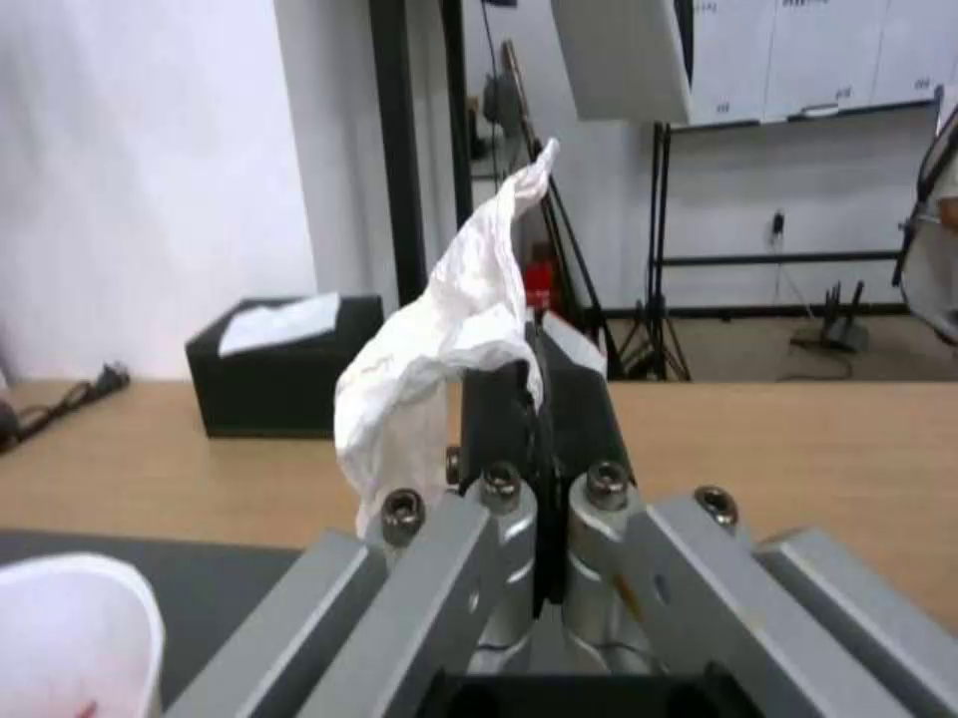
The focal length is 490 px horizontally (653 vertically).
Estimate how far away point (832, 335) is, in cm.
248.6
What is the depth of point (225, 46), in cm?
55.8
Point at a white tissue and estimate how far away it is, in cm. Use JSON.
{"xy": [257, 327], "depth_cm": 54.0}
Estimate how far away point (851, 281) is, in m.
2.577
